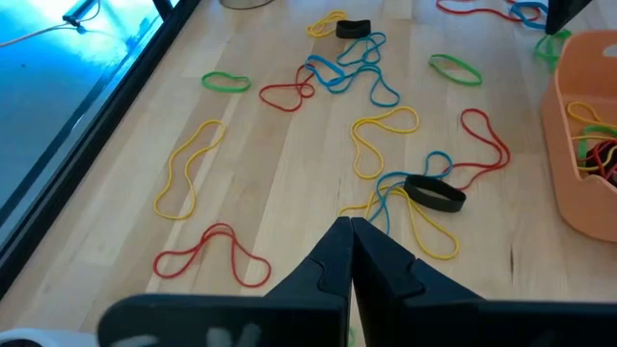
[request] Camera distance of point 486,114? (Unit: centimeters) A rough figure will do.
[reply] 37 cm
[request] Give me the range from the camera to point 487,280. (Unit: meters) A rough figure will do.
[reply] 0.27 m
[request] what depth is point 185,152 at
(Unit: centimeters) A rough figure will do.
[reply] 39 cm
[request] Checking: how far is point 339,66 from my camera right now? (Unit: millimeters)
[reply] 440 mm
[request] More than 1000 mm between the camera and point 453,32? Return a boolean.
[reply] false
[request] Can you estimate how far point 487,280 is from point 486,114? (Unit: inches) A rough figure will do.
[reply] 8 in
